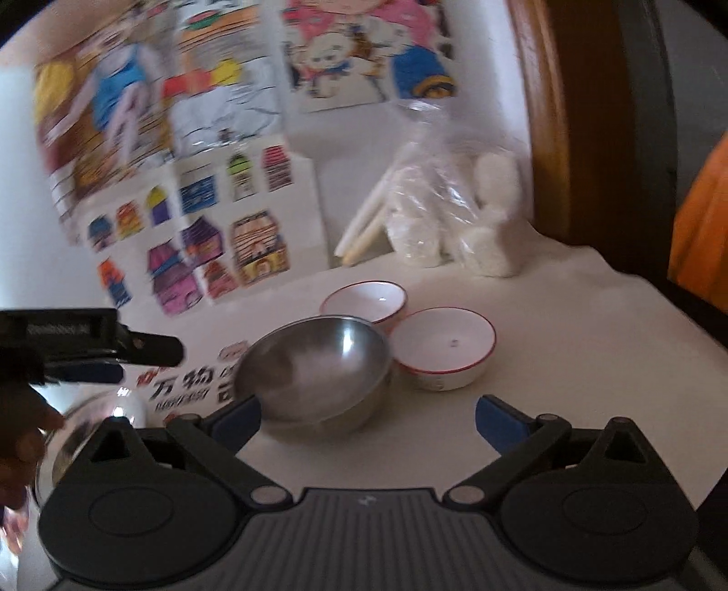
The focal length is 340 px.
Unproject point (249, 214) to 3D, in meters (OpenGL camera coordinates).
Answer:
(-0.168, 0.141, -0.439)

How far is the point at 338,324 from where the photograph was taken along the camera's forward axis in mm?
282

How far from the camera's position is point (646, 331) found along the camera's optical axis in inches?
10.07

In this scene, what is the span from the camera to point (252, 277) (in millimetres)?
477

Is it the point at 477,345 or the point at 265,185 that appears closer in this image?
the point at 477,345

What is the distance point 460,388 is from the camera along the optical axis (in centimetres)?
26.2

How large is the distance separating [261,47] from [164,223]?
0.281 meters

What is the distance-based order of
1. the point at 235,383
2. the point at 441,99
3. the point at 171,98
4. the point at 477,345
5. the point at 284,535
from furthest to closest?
1. the point at 441,99
2. the point at 171,98
3. the point at 477,345
4. the point at 235,383
5. the point at 284,535

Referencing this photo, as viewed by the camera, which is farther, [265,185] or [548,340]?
[265,185]

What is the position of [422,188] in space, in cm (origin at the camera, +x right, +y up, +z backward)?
(6.7, 15.7, -39.6)

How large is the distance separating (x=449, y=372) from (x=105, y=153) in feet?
1.659

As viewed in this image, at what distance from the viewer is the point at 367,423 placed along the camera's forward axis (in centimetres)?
25.0

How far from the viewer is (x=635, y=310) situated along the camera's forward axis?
28.5 centimetres

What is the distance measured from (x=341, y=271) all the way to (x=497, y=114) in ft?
1.264

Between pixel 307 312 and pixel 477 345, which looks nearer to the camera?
pixel 477 345

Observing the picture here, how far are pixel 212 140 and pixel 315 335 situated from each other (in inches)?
12.28

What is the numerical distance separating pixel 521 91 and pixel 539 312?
36.3 centimetres

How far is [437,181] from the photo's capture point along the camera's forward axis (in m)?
0.381

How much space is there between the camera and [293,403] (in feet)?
0.845

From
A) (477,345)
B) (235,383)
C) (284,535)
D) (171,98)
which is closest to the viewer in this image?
(284,535)

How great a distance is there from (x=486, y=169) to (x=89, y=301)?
621mm

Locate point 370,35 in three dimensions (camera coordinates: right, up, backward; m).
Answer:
(0.002, 0.404, -0.364)

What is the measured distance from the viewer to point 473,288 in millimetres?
390
